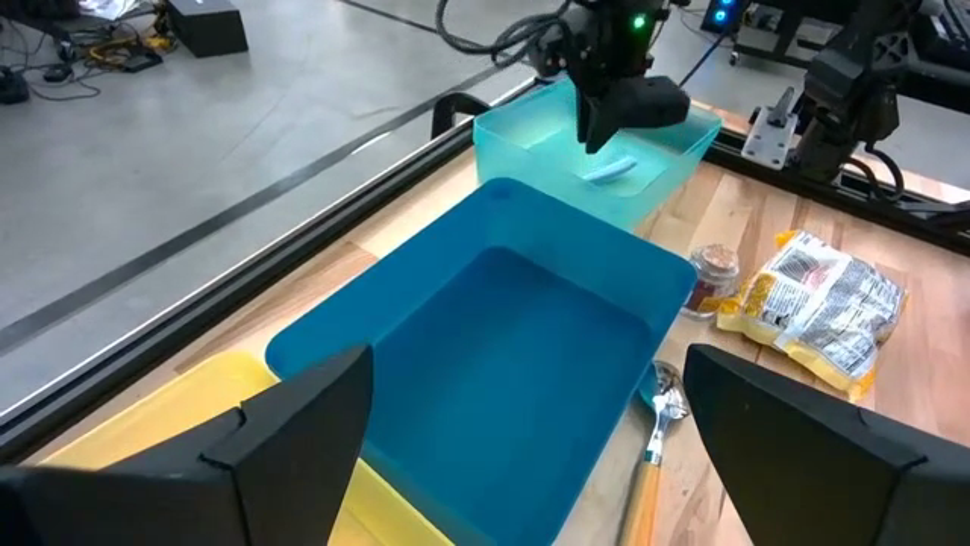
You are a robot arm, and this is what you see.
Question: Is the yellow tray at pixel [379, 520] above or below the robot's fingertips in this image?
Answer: The yellow tray at pixel [379, 520] appears below the robot's fingertips in the image.

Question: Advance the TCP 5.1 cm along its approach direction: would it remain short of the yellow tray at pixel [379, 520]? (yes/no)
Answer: Yes

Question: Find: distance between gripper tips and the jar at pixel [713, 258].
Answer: About 33.3 cm from the jar at pixel [713, 258].

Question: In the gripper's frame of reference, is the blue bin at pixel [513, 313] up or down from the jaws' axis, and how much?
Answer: You'd move 11.0 cm down.

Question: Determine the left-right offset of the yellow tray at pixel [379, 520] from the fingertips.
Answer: It's 6.7 cm to the left.

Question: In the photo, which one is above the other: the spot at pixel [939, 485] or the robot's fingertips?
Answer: The robot's fingertips appear above the spot at pixel [939, 485] in the photo.

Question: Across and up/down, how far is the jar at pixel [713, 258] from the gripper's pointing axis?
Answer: You'd move 16.9 cm to the right and 6.4 cm down.

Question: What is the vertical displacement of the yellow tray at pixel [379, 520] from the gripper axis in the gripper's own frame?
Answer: Move 14.9 cm down.

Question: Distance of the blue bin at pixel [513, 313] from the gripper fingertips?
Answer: Close to 29.6 cm.

